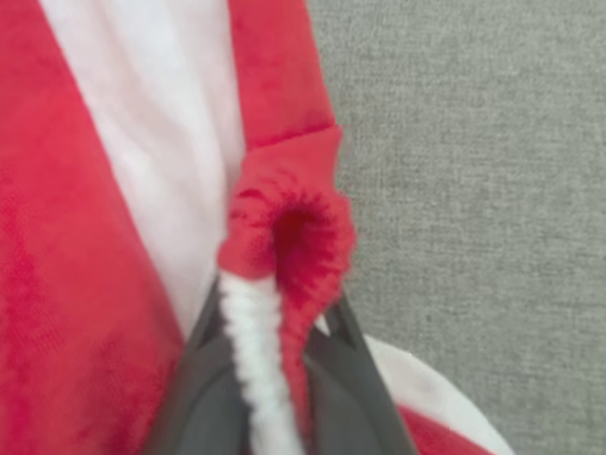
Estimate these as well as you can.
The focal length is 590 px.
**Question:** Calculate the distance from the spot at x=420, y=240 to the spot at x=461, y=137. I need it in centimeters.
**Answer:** 2.8 cm.

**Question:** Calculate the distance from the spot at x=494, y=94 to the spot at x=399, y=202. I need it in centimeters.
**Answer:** 3.7 cm.

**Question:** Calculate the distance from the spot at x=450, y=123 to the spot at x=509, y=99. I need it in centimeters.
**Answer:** 1.6 cm.

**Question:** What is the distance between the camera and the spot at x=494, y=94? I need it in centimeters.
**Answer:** 14.2 cm.

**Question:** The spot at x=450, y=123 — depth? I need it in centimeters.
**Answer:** 13.9 cm.

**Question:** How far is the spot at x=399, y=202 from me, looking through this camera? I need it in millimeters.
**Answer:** 131 mm.

